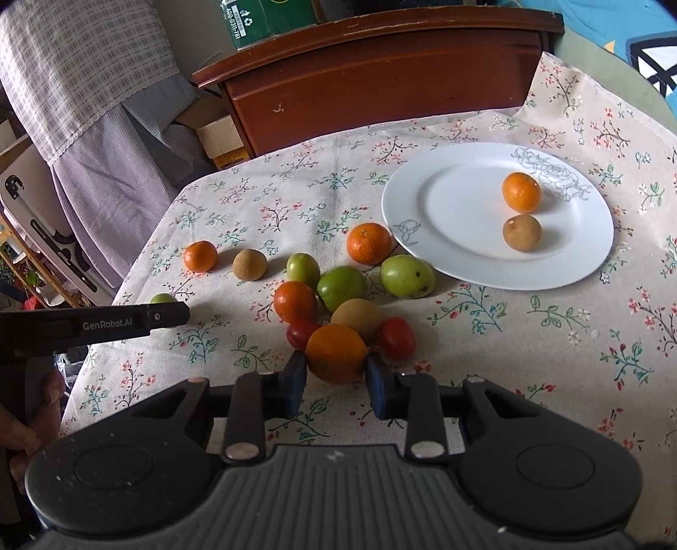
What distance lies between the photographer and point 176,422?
62 mm

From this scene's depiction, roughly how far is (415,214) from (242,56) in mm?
296

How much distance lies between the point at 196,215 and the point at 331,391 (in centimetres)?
31.4

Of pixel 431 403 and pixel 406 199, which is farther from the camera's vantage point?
pixel 406 199

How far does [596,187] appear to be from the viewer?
0.22 m

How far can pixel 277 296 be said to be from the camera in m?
0.21

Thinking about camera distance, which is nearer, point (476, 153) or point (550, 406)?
point (550, 406)

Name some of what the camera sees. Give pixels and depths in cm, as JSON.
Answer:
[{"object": "white plate", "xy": [427, 257], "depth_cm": 20.6}, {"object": "orange fruit", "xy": [336, 353], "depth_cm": 13.5}]

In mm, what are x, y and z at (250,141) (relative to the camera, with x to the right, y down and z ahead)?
(-126, -214, 427)

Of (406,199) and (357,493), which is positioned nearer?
(357,493)

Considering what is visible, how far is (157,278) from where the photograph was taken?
312 mm

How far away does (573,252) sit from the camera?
0.18 metres

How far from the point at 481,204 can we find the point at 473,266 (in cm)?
8.2

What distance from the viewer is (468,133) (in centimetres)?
33.9

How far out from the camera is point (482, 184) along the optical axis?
0.26 metres

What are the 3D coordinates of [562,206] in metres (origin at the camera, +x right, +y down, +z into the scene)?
(0.199, -0.068, 0.217)

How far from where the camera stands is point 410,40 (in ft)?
0.94

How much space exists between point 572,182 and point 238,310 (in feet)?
1.05
